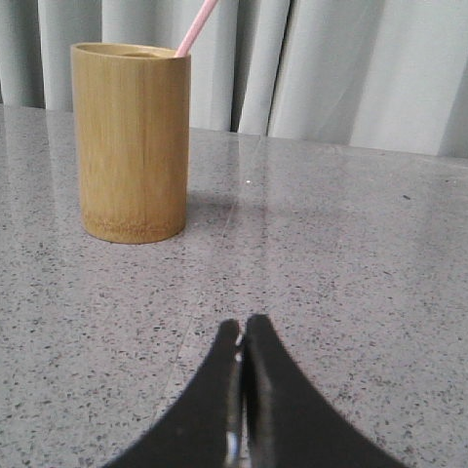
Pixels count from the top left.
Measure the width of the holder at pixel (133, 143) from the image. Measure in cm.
~7.4 cm.
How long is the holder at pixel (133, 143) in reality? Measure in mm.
~146 mm.
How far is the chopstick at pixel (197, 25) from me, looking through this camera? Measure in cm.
~31.1 cm.
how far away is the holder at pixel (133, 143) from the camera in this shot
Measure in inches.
~12.1 in.
